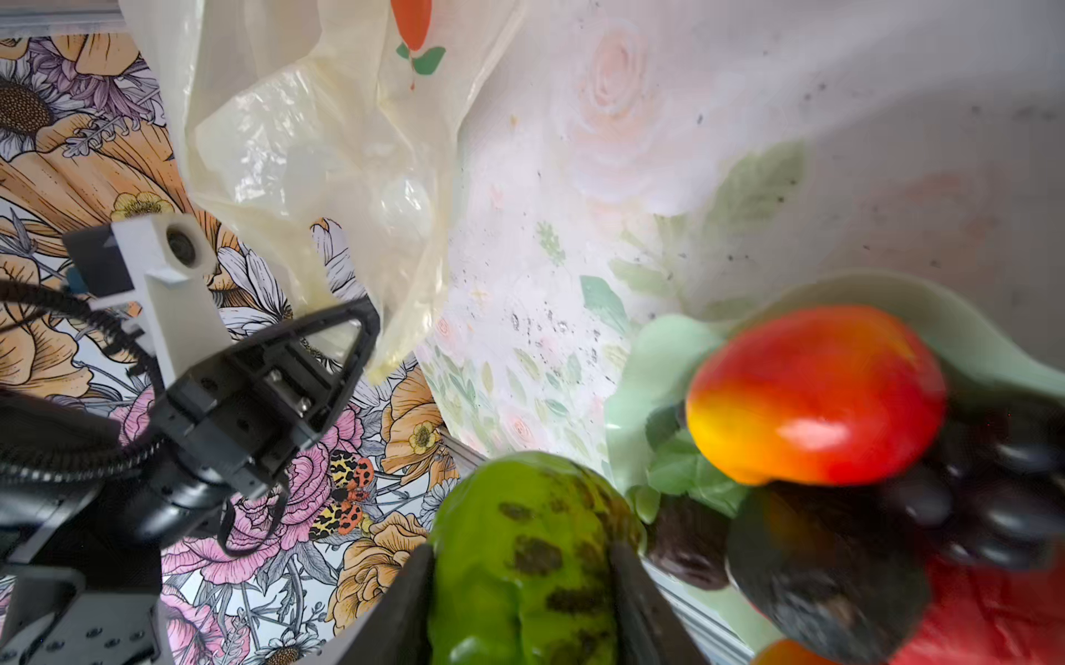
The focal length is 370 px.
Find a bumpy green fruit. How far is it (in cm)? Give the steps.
Location: (530, 520)
Endpoints: (436, 557), (607, 558)
Apparent span = √((607 − 436)² + (558 − 557)²) = 171 px
Actual span ≈ 3.9 cm
Depth = focal length × actual span / apparent span = 370 × 3.9 / 171 = 8.4 cm
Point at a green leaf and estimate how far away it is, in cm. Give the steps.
Location: (760, 183)
Endpoints: (734, 165), (782, 205)
Apparent span = √((782 − 734)² + (205 − 165)²) = 62 px
Actual span ≈ 2.7 cm
Depth = focal length × actual span / apparent span = 370 × 2.7 / 62 = 16.1 cm
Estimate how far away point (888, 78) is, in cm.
12.9
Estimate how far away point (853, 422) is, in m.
0.10
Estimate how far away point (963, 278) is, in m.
0.14
